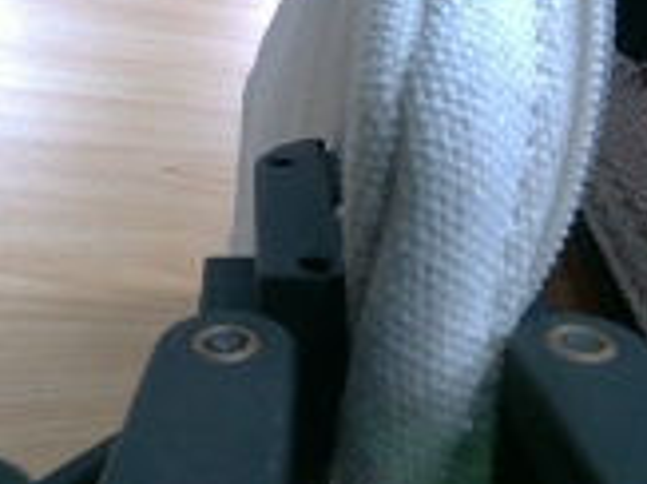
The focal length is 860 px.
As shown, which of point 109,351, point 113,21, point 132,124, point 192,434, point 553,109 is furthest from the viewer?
point 113,21

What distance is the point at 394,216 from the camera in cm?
8.5

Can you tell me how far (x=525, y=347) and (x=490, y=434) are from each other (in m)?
0.010

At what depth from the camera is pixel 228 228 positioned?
34.1 centimetres

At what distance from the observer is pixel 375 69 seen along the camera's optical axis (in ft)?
0.279

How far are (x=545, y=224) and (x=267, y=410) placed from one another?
1.38 inches

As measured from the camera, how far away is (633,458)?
2.49 inches

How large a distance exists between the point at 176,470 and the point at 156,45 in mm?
391

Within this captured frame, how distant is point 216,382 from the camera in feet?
0.233

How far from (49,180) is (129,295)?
0.195 ft

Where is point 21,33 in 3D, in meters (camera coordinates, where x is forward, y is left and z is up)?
(0.381, 0.136, 0.094)

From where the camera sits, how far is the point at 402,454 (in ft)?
0.277

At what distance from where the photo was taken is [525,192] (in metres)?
0.084

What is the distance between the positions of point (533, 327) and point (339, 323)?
19 mm

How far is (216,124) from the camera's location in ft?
1.290

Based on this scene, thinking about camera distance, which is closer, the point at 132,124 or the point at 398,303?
the point at 398,303

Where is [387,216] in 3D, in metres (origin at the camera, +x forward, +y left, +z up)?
(0.087, -0.006, 0.003)

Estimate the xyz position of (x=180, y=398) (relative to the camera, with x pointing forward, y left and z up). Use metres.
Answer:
(0.069, 0.011, -0.013)

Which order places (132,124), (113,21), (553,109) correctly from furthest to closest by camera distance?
1. (113,21)
2. (132,124)
3. (553,109)

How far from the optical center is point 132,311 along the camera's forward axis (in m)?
0.285

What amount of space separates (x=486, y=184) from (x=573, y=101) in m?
0.014

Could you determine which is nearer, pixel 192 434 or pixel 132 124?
pixel 192 434
